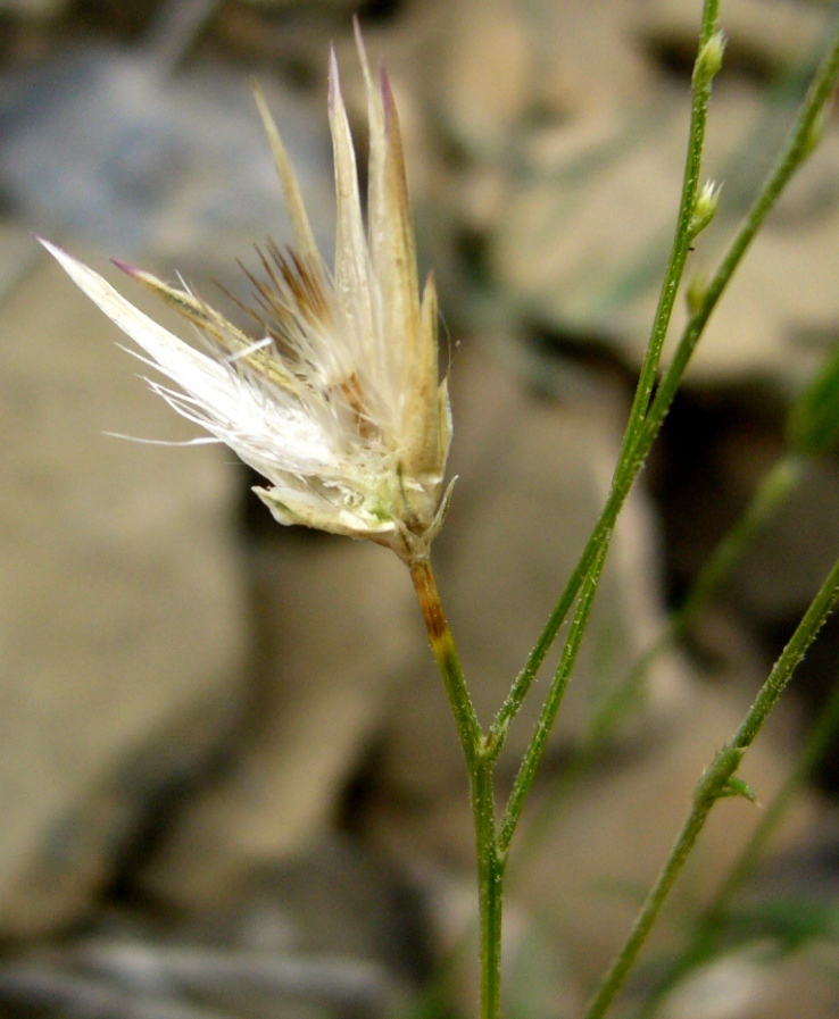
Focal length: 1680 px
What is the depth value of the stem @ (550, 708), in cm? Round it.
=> Approximately 6 centimeters.
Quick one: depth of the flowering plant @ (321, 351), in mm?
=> Approximately 63 millimeters.
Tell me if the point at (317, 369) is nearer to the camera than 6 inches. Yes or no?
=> Yes.
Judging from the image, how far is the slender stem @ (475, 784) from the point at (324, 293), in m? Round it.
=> Approximately 0.02 meters.
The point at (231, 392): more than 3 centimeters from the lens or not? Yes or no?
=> Yes.
